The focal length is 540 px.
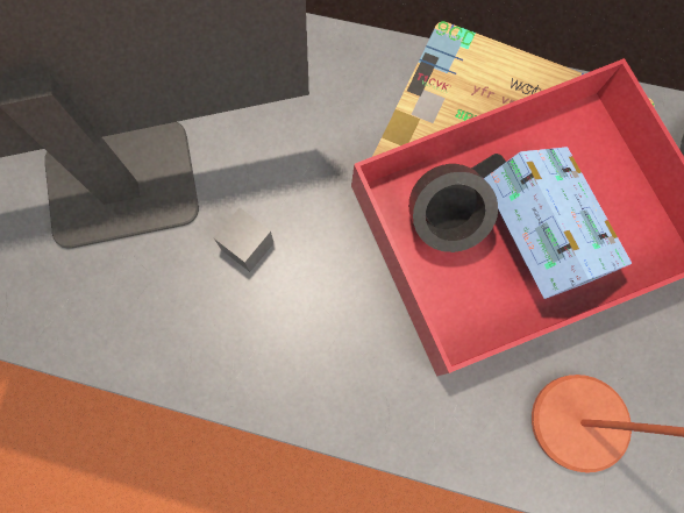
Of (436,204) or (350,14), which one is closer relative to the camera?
(436,204)

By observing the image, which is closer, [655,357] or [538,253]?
[538,253]

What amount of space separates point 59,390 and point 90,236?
2.742 ft

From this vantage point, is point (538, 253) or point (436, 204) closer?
point (538, 253)

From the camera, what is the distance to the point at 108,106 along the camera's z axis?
0.615 metres

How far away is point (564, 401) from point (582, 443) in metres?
0.055

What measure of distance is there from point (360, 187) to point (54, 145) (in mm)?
390

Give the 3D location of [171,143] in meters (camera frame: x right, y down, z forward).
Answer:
(-0.258, -0.171, 0.817)

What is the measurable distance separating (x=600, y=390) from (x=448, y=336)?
0.204 m

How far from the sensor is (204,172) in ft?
2.679

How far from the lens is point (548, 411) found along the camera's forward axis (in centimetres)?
72.3

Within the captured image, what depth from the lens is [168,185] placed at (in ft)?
2.619

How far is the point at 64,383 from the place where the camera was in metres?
1.402

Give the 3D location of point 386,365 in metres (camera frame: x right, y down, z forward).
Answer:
(0.061, 0.151, 0.748)

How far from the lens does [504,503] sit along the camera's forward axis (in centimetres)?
70.6

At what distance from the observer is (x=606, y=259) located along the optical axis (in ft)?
2.330

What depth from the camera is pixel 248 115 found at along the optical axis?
2.771 ft
